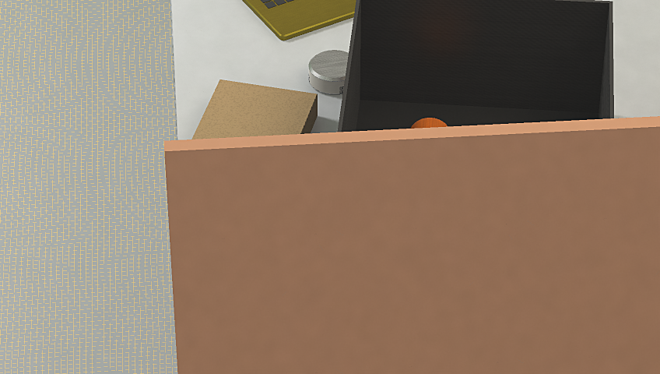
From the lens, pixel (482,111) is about 3.6 meters away.
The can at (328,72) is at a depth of 3.7 meters.
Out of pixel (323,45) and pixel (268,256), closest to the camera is pixel (268,256).
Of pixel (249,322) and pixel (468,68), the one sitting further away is pixel (468,68).
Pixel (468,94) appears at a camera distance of 3.6 meters.
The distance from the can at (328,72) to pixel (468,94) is 0.2 meters.
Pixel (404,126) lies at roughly 3.6 meters from the camera.
